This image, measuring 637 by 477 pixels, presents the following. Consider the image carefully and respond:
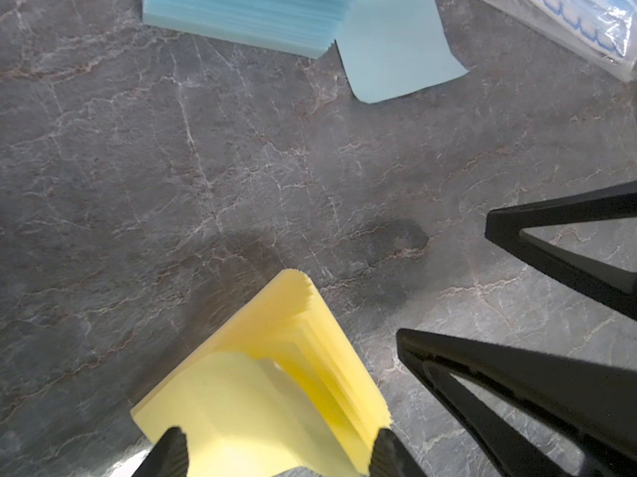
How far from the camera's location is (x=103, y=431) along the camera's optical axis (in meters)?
0.12

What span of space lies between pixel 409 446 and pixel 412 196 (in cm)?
11.5

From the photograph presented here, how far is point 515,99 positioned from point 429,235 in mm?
111

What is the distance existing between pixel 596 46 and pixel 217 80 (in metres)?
0.28

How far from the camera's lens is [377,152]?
0.18 meters

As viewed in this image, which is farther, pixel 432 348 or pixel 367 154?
pixel 367 154

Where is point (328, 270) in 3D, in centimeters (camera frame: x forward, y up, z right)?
(16.7, -1.4, 0.3)

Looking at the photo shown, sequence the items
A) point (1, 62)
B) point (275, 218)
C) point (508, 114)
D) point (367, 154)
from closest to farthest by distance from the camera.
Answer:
point (1, 62), point (275, 218), point (367, 154), point (508, 114)

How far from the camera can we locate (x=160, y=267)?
0.13 metres

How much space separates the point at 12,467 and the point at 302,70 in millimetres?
172

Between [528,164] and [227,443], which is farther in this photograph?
[528,164]

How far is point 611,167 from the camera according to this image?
307 millimetres

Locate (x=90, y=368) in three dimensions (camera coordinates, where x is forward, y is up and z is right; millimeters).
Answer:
(114, -41, -76)

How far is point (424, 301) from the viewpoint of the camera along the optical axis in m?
0.20

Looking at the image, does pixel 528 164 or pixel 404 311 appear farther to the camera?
pixel 528 164

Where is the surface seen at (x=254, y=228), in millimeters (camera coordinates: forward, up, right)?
(149, 4, -27)

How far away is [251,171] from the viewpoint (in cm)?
14.9

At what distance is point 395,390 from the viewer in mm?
184

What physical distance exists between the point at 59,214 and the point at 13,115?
0.03 meters

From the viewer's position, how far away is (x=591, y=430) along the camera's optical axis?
9.6cm

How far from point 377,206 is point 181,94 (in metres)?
0.10

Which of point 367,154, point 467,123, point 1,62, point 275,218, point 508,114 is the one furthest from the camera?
point 508,114

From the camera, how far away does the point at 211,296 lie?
0.452ft
